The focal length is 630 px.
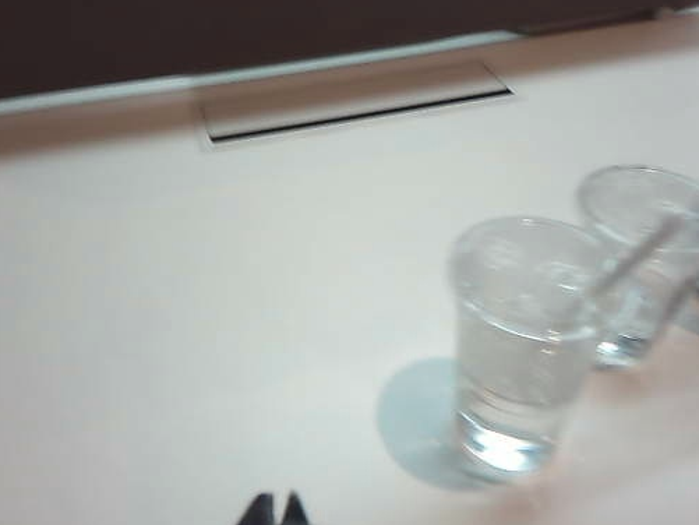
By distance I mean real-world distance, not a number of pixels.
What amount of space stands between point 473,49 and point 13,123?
0.609 m

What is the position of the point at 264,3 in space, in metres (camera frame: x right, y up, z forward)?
(-0.103, 0.314, 0.770)

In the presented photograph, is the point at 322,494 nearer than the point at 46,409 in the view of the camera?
Yes

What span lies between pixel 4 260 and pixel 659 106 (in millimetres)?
732

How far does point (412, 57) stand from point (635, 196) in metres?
0.521

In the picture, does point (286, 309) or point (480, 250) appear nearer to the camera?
point (480, 250)

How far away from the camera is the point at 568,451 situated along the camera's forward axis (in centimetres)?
42.3

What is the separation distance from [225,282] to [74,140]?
0.318 metres

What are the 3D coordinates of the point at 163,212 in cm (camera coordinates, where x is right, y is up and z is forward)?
(-18.4, 4.9, 62.7)

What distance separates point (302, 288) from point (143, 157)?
28.3cm

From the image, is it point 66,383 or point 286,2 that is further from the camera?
point 286,2

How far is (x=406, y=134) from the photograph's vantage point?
0.730 meters

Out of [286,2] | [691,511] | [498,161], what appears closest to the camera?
[691,511]

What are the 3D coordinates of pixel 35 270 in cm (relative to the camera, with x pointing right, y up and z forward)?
(-28.2, -0.7, 56.7)

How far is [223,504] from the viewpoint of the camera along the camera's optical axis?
399 mm

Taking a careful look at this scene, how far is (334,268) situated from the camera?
0.563 meters

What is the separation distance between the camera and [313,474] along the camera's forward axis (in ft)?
1.357

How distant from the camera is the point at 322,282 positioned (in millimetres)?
549

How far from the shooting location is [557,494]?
1.312 ft

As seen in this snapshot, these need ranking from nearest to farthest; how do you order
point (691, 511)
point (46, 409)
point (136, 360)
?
point (691, 511)
point (46, 409)
point (136, 360)

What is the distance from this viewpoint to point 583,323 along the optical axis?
0.320m

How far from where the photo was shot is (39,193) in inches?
25.79

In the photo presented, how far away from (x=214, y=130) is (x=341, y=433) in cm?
43.8
